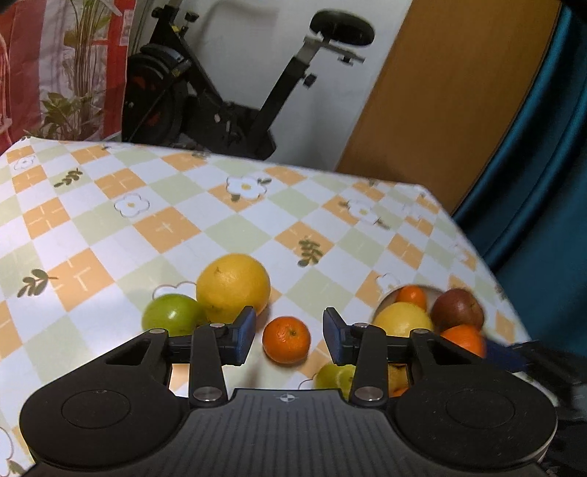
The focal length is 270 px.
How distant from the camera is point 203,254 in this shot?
26.4cm

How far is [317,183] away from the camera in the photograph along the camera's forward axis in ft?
1.430

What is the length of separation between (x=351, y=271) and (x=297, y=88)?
1.020 metres

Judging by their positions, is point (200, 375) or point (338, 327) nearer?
point (200, 375)

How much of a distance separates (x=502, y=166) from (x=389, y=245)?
16.08 inches

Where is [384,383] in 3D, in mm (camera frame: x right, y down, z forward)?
(26, 36, 64)

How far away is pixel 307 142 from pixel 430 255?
0.948m

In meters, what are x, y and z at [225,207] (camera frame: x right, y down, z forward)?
(-0.077, -0.049, 0.325)

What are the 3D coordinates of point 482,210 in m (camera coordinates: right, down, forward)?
(0.485, -0.095, 0.560)

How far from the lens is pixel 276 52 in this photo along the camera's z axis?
0.953 m

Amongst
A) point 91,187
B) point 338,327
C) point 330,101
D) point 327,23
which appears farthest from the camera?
point 330,101

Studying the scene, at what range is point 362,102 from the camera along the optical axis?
3.342ft

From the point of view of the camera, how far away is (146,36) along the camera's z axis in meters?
0.893

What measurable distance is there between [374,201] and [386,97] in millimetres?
246

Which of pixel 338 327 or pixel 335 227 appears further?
pixel 335 227

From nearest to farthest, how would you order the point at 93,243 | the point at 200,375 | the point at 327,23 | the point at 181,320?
1. the point at 200,375
2. the point at 181,320
3. the point at 93,243
4. the point at 327,23

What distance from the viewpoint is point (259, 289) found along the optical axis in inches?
7.95

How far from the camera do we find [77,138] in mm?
700

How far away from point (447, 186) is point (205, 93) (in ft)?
2.371

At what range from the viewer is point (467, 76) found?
39.3cm

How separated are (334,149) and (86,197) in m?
1.100

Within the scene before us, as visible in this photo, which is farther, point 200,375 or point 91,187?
point 91,187

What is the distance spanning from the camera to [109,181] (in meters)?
0.294
